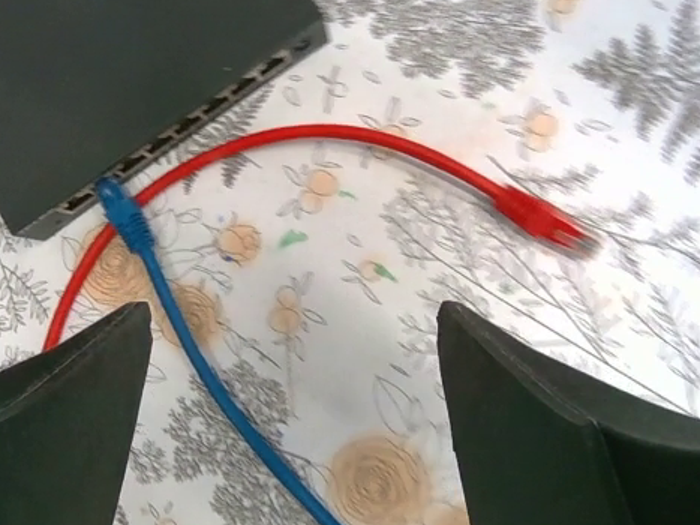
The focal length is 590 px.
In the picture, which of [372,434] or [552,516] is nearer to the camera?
[552,516]

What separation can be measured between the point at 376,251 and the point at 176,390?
0.346ft

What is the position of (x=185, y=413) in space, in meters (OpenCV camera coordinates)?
(-0.071, 0.065, 0.251)

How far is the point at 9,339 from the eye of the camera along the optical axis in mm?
257

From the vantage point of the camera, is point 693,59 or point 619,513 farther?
point 693,59

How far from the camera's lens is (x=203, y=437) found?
9.86 inches

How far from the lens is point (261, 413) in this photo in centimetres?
25.0

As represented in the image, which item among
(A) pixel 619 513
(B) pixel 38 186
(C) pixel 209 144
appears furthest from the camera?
(C) pixel 209 144

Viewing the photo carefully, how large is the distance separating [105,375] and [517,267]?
17.9 cm

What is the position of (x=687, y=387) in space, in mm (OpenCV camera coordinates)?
(131, 49, 242)

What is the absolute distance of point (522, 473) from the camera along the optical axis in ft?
0.320

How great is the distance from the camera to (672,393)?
0.242 meters

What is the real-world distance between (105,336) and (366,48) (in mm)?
186

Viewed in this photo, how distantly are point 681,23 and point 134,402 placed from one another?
0.255 m

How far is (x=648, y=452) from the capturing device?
64 millimetres

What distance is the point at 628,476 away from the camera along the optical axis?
0.220 feet

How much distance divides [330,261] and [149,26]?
4.88 inches

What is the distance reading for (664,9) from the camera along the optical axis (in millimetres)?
250

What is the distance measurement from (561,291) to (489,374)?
0.481 feet

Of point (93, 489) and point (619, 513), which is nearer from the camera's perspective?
point (619, 513)

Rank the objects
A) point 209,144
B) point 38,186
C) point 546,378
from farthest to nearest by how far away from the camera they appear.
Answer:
point 209,144 → point 38,186 → point 546,378

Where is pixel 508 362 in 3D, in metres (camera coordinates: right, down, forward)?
(0.028, 0.017, 0.106)

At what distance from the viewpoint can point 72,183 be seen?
23.3cm
